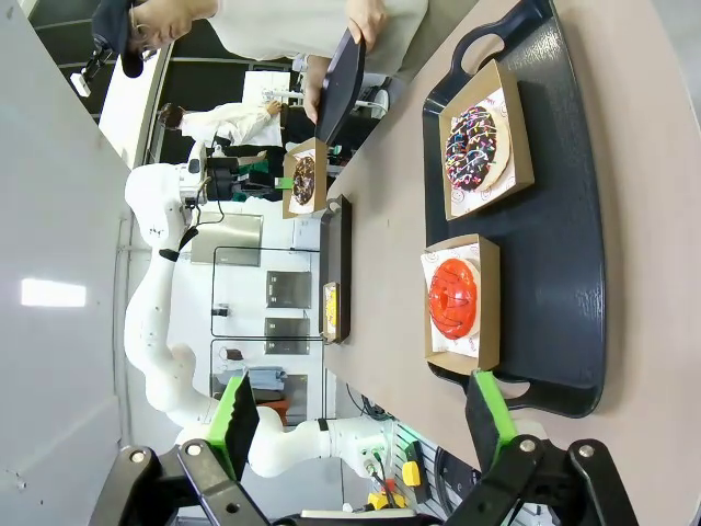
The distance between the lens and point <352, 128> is 2.7 metres.
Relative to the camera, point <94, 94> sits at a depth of 4.0 metres.
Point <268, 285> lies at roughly 4.5 metres from the camera.
